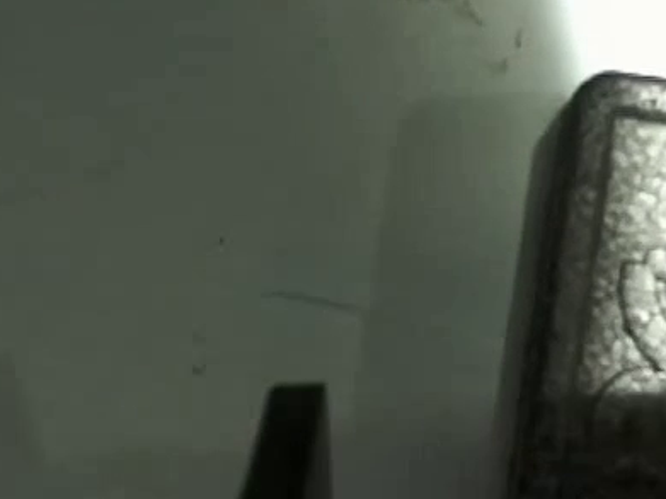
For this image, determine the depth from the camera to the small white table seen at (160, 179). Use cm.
About 22.8 centimeters
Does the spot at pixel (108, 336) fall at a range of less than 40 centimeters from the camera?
Yes
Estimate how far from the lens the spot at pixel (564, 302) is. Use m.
About 0.204 meters
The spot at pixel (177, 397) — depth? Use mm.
About 225 millimeters
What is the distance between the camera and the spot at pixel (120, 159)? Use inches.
About 9.1 inches
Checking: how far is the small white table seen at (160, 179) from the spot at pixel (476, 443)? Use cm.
About 7.3 centimeters
